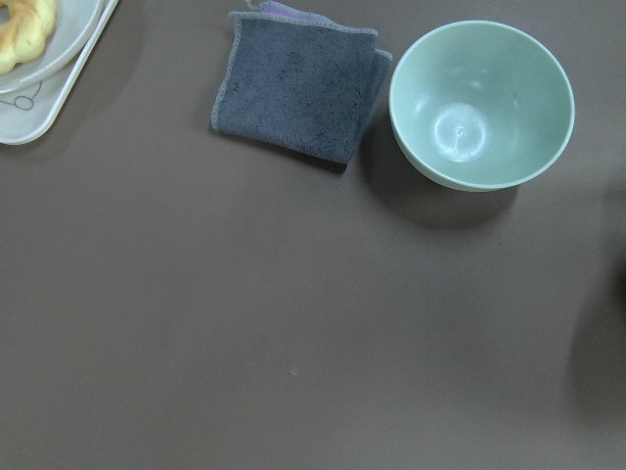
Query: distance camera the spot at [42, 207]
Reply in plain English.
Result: From the lens, the spot at [42, 207] is about 375 mm away.
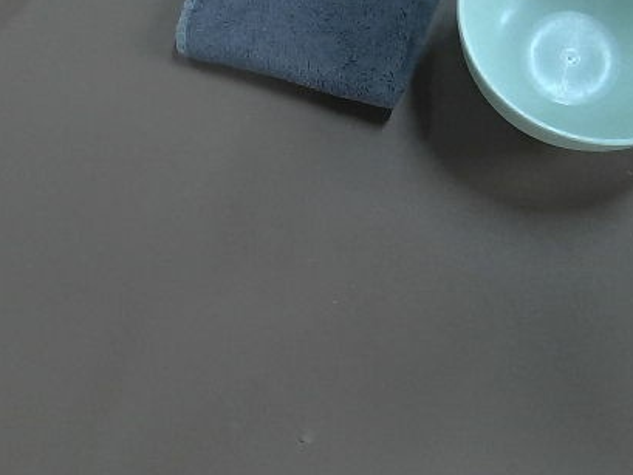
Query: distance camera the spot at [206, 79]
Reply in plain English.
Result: From the lens, the spot at [206, 79] is about 385 mm away.
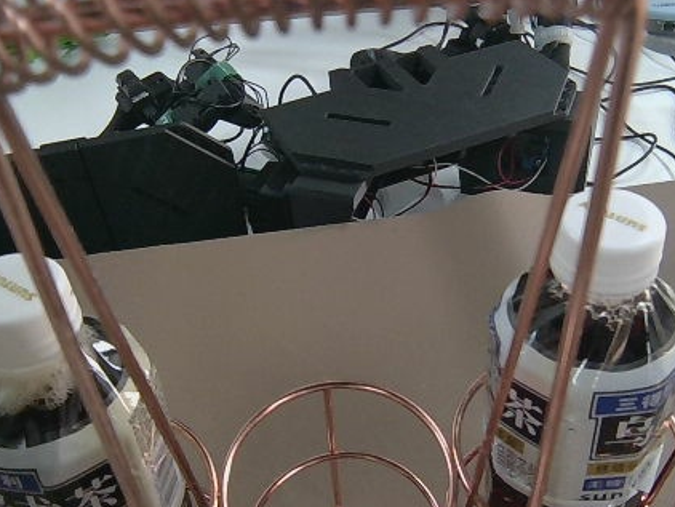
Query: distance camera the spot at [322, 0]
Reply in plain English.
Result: From the lens, the spot at [322, 0] is about 98 mm away.
